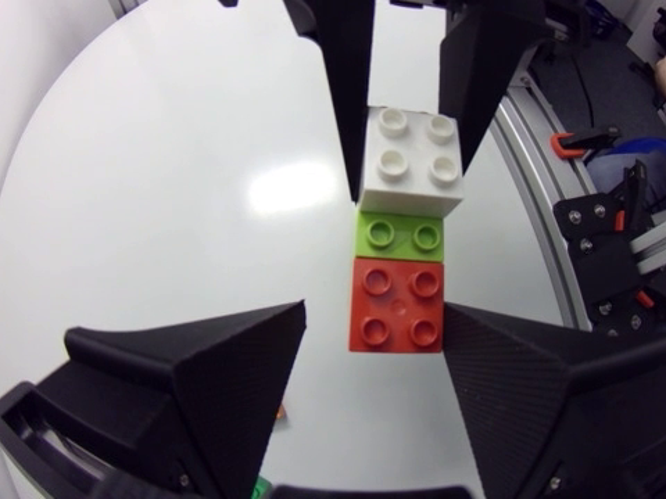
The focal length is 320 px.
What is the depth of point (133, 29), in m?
0.440
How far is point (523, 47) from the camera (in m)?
0.087
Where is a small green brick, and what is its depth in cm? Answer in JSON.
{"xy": [393, 236], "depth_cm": 10.2}
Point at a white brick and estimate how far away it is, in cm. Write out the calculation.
Pixel: (412, 178)
Edge pixels: (365, 158), (461, 166)
Apparent span = √((461 − 365)² + (166 − 158)²) = 96 px
Physical span ≈ 2.9 cm
Depth = focal length × physical span ÷ apparent span = 320 × 2.9 ÷ 96 = 9.7 cm
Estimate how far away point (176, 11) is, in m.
0.454
